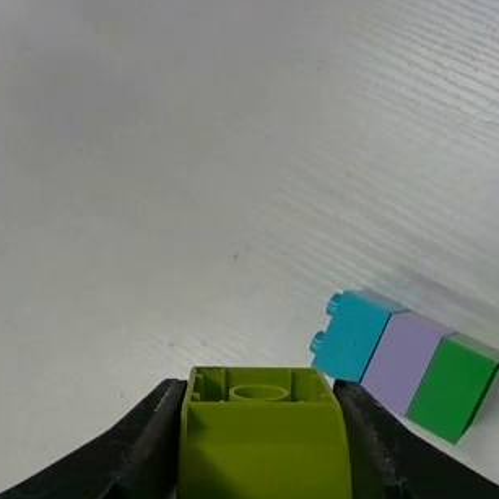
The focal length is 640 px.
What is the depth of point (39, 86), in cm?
33.6
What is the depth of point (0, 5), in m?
0.347
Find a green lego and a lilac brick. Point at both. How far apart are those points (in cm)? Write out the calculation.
Green lego: at (465, 364), depth ≈ 21.3 cm
Lilac brick: at (412, 335), depth ≈ 22.1 cm
Gap across the image ≈ 1.9 cm
Depth gap = 22.1 - 21.3 = 0.8 cm
Distance = sqrt(gap across the image^2 + depth gap^2) = sqrt(1.9^2 + 0.8^2) = 2.1 cm
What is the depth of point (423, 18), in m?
0.246
